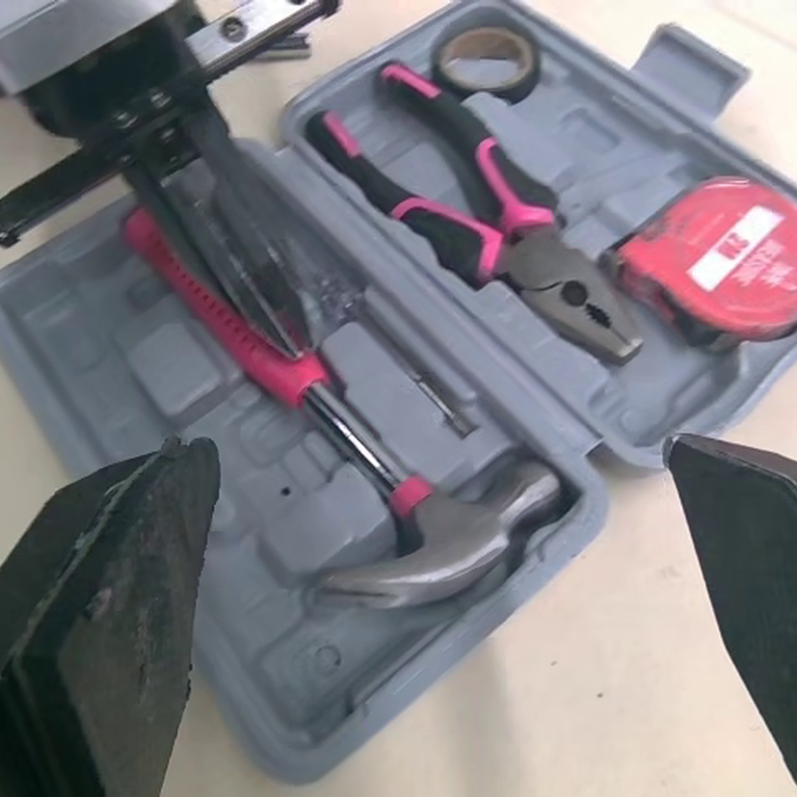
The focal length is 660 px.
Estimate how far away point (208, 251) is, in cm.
18.9
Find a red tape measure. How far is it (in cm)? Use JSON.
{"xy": [734, 261], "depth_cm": 20.6}
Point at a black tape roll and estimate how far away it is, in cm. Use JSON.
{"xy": [508, 45], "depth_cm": 27.2}
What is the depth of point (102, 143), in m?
0.176
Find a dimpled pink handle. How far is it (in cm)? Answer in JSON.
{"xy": [288, 377], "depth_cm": 20.5}
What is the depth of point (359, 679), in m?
0.176
